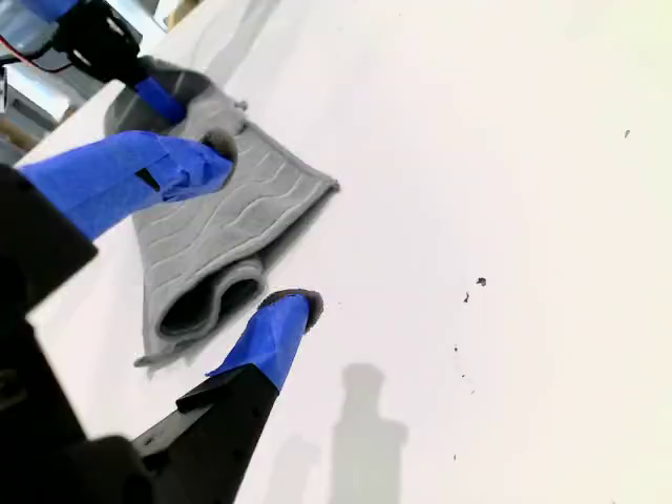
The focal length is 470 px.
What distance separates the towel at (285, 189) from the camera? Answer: Approximately 11.7 inches
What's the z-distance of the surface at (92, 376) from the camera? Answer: Approximately 12.7 inches
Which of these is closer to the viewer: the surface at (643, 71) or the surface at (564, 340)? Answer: The surface at (564, 340)
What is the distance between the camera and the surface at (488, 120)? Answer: Approximately 9.4 inches
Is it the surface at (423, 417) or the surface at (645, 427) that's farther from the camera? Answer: The surface at (423, 417)
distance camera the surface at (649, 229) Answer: Approximately 6.6 inches
